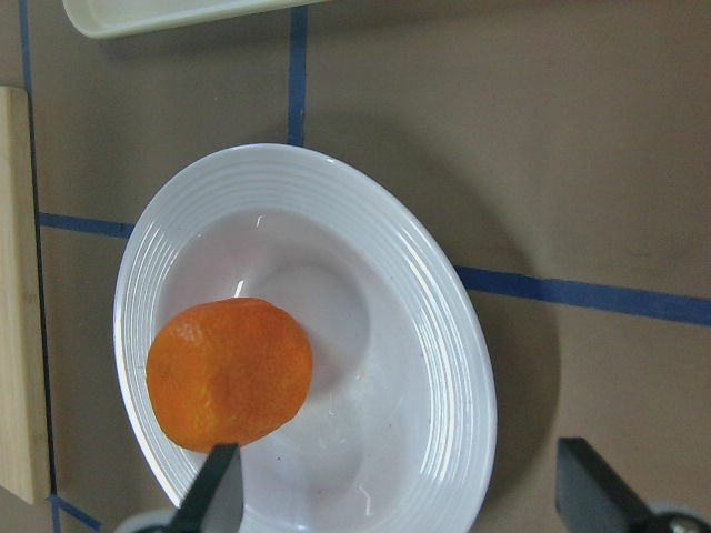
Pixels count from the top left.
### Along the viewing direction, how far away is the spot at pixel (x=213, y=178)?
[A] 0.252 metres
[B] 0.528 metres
A

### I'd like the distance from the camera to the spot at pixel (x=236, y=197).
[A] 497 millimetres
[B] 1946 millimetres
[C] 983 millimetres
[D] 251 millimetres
D

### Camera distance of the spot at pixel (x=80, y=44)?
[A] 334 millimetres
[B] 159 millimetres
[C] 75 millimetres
A

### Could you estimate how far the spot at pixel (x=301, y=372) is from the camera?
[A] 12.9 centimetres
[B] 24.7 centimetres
B

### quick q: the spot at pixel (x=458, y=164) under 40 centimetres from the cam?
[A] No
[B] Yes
B

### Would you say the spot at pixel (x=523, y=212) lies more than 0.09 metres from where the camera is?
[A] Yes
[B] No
A

